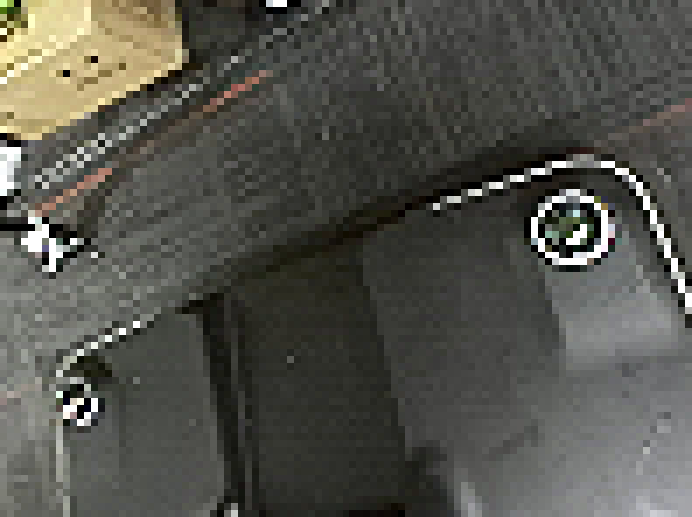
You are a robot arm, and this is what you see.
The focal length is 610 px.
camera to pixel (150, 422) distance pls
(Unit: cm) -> 64.0 centimeters.
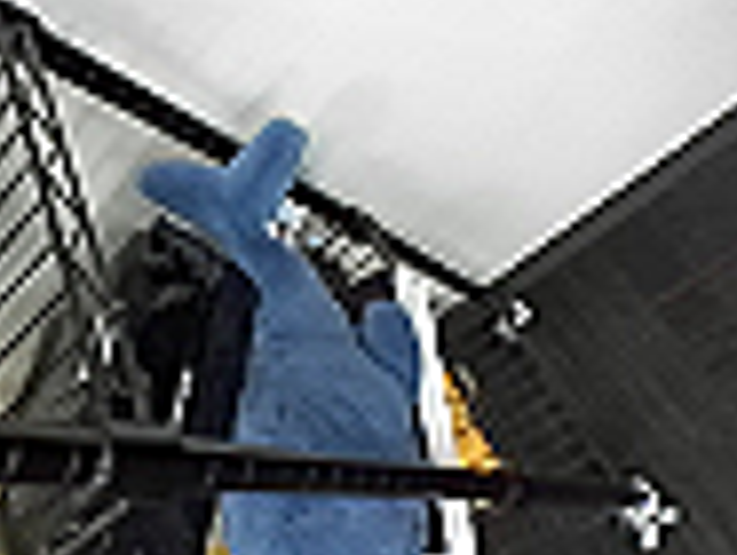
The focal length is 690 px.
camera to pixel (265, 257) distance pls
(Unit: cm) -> 59.8 centimeters.
